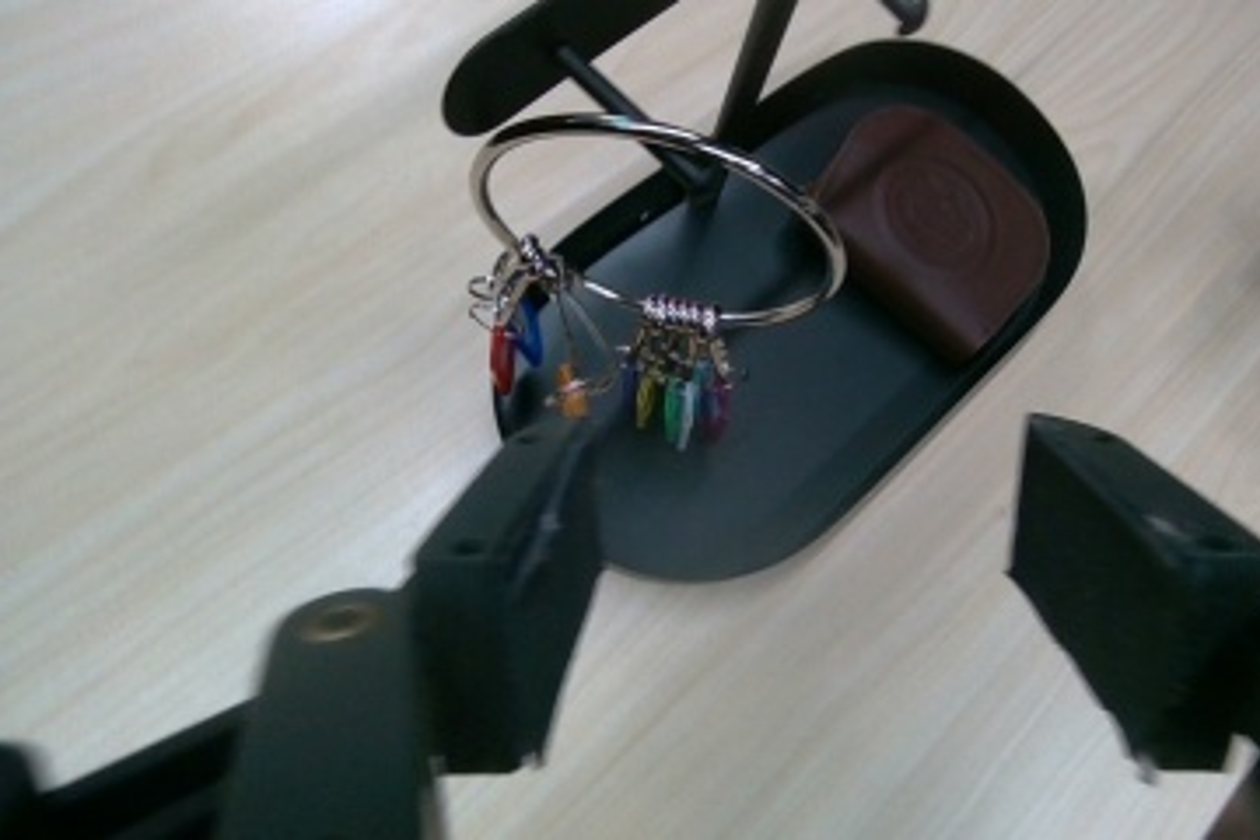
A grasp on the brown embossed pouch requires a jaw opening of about 4 inches.
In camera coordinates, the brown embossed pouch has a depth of 13 inches.
